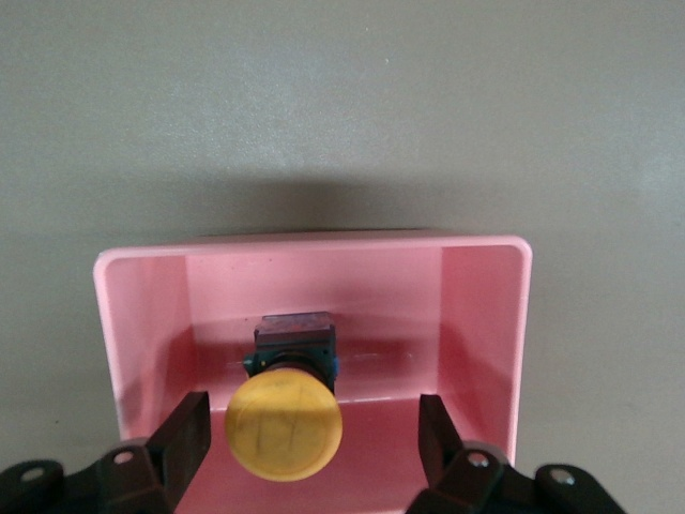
Robot, is the round yellow push button near (285, 425) under 6 cm from your finger tips? Answer in JSON.
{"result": true}
